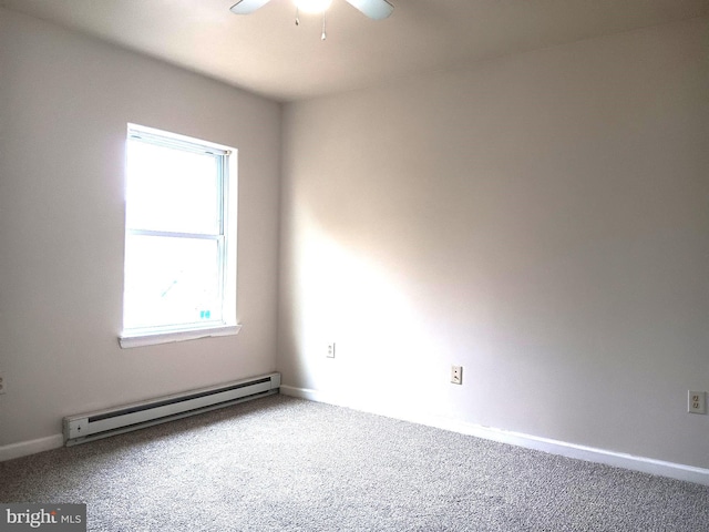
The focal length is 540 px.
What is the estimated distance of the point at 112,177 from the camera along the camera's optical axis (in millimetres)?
3244

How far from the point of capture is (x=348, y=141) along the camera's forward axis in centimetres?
402

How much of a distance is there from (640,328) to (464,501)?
1.33 m

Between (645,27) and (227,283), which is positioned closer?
(645,27)

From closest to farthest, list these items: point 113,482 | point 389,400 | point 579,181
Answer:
point 113,482 < point 579,181 < point 389,400

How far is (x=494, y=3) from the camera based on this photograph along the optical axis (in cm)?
264

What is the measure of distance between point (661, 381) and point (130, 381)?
305 cm

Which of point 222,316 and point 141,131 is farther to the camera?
point 222,316

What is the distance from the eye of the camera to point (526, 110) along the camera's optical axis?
10.6 ft

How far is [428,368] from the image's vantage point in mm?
3621

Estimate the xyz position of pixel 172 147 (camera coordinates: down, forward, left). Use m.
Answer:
(-0.81, 3.72, 1.25)

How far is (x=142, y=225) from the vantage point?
354 centimetres

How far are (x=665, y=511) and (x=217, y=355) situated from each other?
2865mm

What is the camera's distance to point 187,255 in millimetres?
3867

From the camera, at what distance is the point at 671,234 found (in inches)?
110

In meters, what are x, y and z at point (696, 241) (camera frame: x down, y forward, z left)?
(-0.13, 2.73, -1.73)

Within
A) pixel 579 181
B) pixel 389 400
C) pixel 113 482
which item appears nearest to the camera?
pixel 113 482

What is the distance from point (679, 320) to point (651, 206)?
1.99ft

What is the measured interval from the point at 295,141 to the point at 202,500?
9.24 feet

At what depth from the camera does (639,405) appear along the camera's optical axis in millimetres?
2871

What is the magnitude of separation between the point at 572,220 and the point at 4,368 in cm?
316

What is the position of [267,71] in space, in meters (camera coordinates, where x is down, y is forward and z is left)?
(-1.31, 3.63, 0.58)
